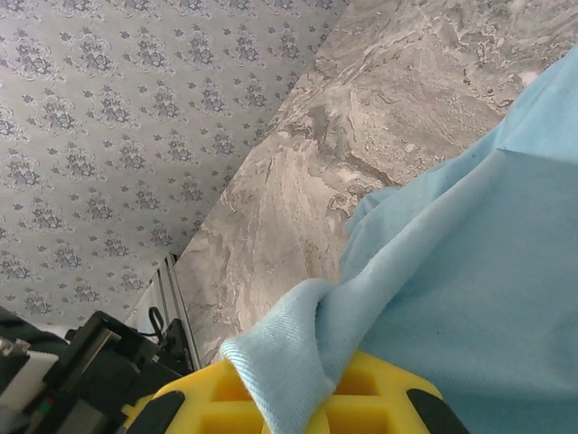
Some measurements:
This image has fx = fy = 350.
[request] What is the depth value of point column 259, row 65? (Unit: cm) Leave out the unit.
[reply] 68.3
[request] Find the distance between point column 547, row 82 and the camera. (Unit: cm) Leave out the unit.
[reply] 22.6
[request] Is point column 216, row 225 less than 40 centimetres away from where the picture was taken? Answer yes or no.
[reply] No
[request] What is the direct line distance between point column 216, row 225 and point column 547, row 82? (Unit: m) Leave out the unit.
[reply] 0.512
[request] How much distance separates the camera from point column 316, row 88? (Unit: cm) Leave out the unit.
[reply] 58.2
